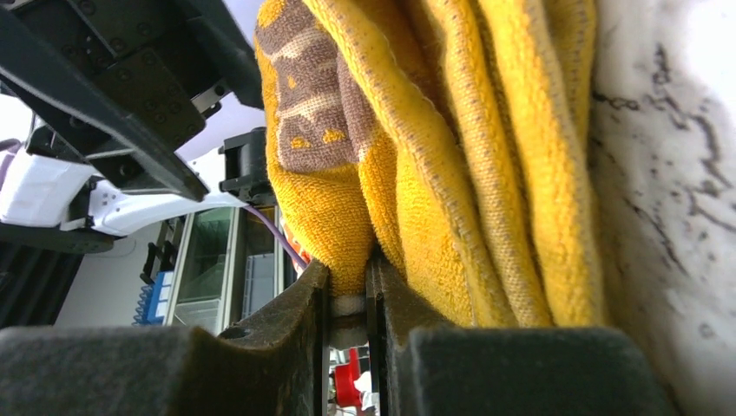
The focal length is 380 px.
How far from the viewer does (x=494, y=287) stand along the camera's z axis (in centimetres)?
7.0

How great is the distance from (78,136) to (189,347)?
201mm

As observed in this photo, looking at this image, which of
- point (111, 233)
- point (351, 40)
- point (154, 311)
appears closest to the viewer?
point (351, 40)

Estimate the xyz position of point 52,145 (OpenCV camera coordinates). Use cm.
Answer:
(-25.7, -5.3, 30.0)

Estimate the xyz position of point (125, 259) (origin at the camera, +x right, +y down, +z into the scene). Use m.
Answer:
(-1.832, 0.366, 2.781)

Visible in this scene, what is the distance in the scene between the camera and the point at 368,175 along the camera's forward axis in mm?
119

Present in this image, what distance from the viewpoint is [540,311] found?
62 mm

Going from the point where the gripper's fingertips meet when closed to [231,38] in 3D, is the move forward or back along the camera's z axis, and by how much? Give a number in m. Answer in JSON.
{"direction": "forward", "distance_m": 0.030}

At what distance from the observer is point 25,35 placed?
0.495ft

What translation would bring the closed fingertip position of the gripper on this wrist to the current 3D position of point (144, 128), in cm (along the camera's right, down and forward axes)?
(-8.6, -5.2, 0.3)

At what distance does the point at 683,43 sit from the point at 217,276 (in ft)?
9.142

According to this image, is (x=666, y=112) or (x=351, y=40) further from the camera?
(x=351, y=40)

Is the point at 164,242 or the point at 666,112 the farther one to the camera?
the point at 164,242

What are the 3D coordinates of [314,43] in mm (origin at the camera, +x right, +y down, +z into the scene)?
(-18, -54, 122)

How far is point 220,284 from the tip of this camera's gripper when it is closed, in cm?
261.7

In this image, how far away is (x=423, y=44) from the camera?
0.082 meters

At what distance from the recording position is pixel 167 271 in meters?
2.625

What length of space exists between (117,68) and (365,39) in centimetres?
17.1

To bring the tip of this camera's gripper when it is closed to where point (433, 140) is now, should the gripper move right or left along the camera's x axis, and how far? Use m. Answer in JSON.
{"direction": "right", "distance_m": 0.019}

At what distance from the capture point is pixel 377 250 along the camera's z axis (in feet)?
0.430

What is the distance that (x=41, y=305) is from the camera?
253.1 cm

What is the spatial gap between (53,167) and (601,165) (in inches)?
16.72

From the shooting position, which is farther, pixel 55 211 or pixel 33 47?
pixel 55 211

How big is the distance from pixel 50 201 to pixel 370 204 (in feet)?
1.420

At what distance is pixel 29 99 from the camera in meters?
0.167

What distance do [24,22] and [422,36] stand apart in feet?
0.628

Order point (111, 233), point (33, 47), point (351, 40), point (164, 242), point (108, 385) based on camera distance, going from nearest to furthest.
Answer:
point (108, 385), point (351, 40), point (33, 47), point (111, 233), point (164, 242)
